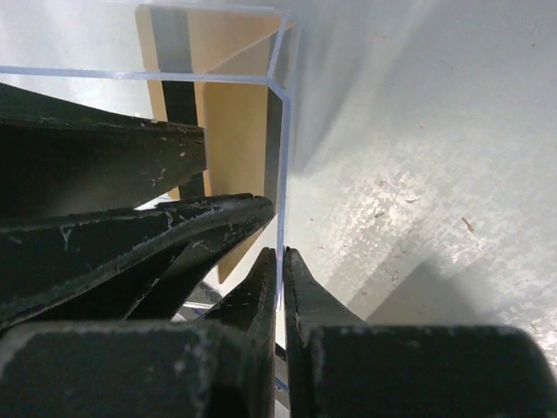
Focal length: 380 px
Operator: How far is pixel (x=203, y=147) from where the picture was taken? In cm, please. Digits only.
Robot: 12.6
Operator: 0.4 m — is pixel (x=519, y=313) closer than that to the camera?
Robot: yes
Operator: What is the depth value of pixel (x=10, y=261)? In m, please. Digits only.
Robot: 0.062
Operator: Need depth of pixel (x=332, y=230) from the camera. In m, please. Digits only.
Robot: 0.193
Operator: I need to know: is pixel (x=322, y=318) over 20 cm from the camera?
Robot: no
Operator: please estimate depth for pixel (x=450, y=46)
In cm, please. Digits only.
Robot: 10.7
